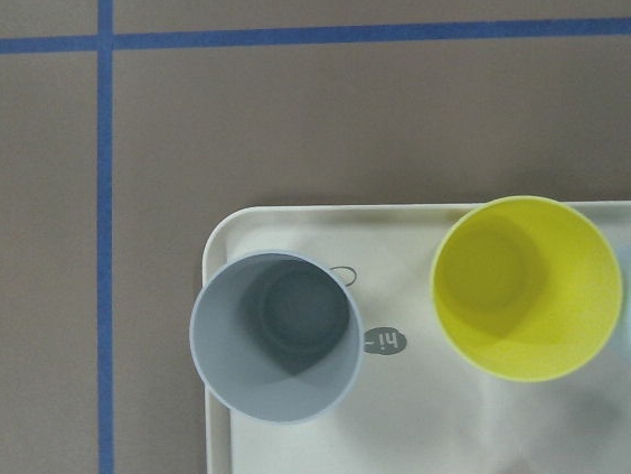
What's the range from the camera to the point at x=160, y=405? Use centimeters. Number only.
32.4

What's the camera depth reading for the point at x=434, y=328? Use centimeters. Number only.
30.3

The point at x=533, y=61 — depth? Use centimeters. Number only.
29.4

Along the viewing direction, how far away is the point at x=329, y=254? Use centimeters. Number only.
30.9

